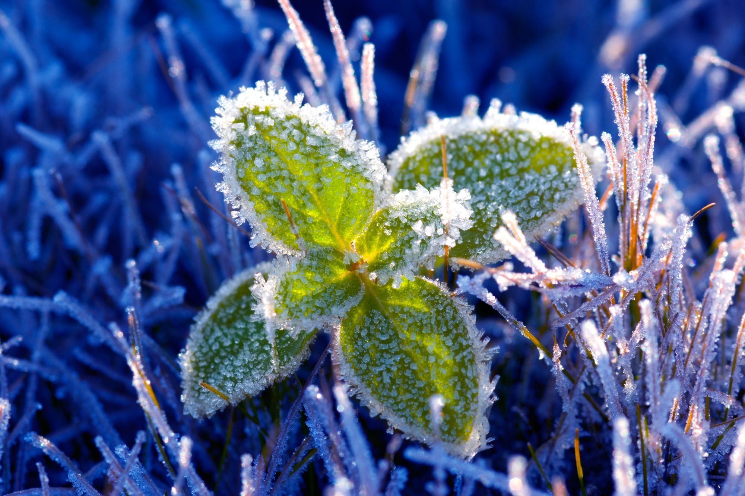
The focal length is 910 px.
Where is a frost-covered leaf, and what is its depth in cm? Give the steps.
Position in the image: (497, 172)
Endpoints: (390, 158), (597, 169)
Apparent size = sqrt((597 - 390)^2 + (169 - 158)^2) = 207 px
True size ≈ 2.3 cm
Distance from the camera = focal length * true size / apparent size = 910 * 2.3 / 207 = 10.1 cm
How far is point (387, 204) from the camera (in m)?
0.095
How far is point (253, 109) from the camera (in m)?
0.093
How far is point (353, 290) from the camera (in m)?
0.094
